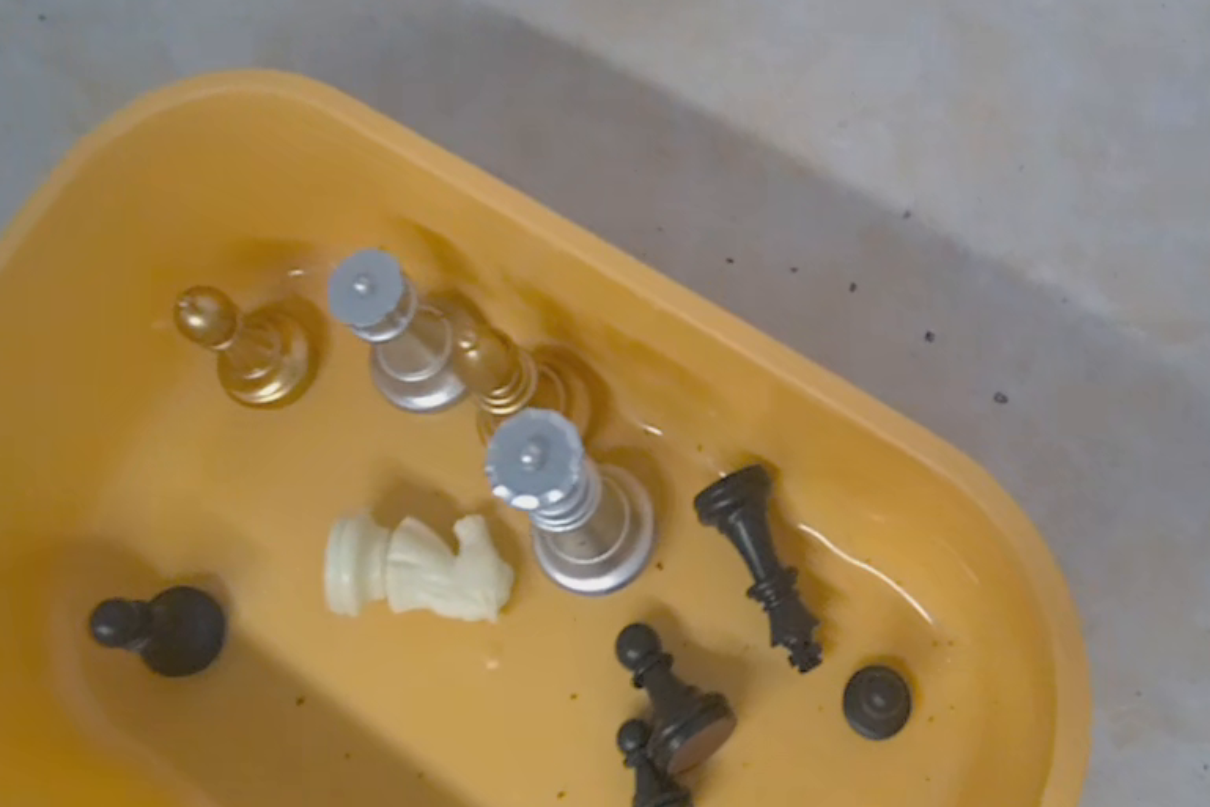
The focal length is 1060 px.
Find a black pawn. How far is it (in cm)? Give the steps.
Location: (173, 631)
Endpoints: (112, 599), (219, 652)
Span in the image = sqrt((219 - 112)^2 + (652 - 599)^2) = 119 px
Actual span: about 2.9 cm
Distance from the camera = focal length * actual span / span in the image = 1060 * 2.9 / 119 = 25.8 cm
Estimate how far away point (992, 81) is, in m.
0.288
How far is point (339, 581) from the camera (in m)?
0.247
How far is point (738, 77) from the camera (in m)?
0.297
